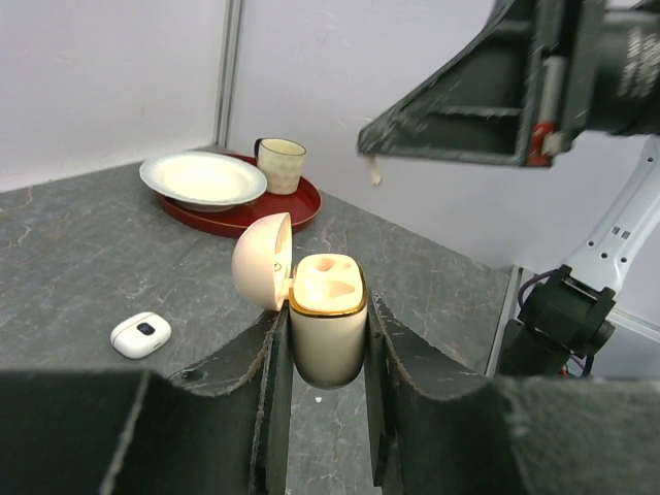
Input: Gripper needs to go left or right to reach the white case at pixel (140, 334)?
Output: left
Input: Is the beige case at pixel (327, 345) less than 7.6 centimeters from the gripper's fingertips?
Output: yep
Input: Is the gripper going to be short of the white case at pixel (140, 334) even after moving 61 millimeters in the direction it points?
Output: yep
